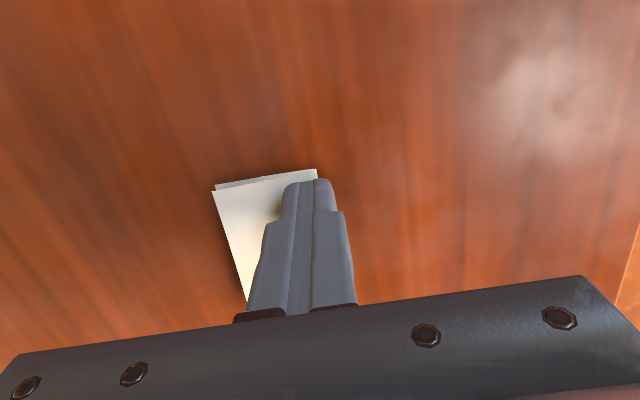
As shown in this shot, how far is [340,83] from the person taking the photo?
13.4 cm

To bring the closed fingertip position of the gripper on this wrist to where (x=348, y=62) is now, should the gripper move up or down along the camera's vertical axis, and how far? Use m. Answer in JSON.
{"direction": "up", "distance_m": 0.051}

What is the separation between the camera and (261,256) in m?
0.106

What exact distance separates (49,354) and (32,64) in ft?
0.374

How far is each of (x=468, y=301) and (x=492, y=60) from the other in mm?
105

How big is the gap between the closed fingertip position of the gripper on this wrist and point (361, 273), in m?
0.052

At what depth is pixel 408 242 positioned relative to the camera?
0.170 meters

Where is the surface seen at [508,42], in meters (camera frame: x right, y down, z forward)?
(0.068, -0.057, 0.127)

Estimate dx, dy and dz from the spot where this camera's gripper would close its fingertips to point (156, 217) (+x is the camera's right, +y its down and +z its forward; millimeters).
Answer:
(-72, 8, 10)

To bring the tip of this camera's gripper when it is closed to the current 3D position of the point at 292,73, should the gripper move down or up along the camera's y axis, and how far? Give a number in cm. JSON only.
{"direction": "up", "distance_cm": 4.8}

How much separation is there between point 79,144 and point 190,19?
7.1 cm

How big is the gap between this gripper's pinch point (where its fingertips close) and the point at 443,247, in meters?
0.071

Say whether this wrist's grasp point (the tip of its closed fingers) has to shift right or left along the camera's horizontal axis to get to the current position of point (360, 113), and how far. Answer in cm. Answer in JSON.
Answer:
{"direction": "right", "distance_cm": 2.0}

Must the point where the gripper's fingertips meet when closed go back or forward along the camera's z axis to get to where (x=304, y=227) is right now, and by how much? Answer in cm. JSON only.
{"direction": "back", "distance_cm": 3.6}

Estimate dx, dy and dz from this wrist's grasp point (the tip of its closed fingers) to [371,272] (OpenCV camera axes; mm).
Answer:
(30, 37, 26)

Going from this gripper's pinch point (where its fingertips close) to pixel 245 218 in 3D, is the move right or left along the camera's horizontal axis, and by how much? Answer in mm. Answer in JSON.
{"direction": "left", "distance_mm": 29}

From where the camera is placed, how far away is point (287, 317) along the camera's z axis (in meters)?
0.066

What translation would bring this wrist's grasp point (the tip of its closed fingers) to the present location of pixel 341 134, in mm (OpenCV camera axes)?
(13, -27, -9)

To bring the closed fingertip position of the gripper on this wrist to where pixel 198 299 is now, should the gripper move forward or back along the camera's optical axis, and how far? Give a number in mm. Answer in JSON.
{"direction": "forward", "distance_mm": 35}

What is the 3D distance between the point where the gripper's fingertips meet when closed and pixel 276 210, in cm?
1.6
